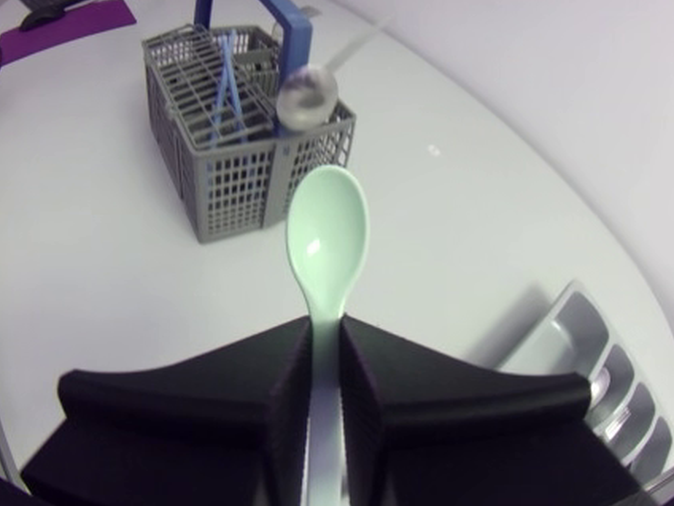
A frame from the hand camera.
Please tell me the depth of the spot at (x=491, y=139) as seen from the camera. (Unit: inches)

23.3

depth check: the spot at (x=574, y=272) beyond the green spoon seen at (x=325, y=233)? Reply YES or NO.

YES

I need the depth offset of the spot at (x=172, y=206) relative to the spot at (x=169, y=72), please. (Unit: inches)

2.6

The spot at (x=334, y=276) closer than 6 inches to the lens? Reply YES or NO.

YES

